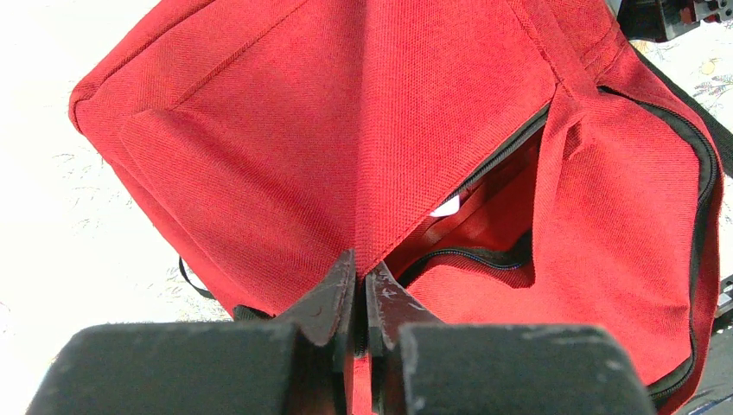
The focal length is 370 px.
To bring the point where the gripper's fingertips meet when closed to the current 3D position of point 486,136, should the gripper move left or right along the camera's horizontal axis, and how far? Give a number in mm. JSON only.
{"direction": "right", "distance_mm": 55}

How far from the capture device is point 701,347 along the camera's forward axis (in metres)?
0.255

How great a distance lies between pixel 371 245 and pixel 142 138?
0.162 m

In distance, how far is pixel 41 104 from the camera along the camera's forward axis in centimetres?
30.5

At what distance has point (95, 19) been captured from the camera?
0.297m

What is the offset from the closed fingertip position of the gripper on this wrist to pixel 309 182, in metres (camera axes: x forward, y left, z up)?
(0.068, 0.032, 0.035)

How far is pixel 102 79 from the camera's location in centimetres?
21.4

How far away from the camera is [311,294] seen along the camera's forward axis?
3.80 inches

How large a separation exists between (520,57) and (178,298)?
32.4 centimetres

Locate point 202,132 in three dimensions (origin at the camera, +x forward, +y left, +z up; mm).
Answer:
(215, 96, 46)

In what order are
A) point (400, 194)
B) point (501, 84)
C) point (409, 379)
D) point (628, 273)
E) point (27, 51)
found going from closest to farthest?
point (409, 379) → point (400, 194) → point (501, 84) → point (628, 273) → point (27, 51)

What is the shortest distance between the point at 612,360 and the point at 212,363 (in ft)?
0.115

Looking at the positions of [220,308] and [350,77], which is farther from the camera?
[220,308]

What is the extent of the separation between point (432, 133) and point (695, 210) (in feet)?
0.608

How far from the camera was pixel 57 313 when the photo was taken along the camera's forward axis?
329 millimetres

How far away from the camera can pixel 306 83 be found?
22.5 centimetres

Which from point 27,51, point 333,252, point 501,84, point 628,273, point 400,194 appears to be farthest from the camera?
point 27,51

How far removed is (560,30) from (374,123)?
0.451 ft

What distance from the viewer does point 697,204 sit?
0.223 metres

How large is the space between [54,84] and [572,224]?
40.4 centimetres

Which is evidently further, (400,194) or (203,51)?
(203,51)

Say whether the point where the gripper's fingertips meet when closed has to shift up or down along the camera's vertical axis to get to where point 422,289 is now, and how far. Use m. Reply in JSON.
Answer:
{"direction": "down", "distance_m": 0.023}

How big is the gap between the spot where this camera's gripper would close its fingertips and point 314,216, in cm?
7.1

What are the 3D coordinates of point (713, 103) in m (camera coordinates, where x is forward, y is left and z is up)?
(0.313, -0.294, 0.092)

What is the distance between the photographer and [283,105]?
0.732ft

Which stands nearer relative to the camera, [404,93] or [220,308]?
[404,93]

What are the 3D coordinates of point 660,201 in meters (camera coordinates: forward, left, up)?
(0.214, -0.170, 0.006)
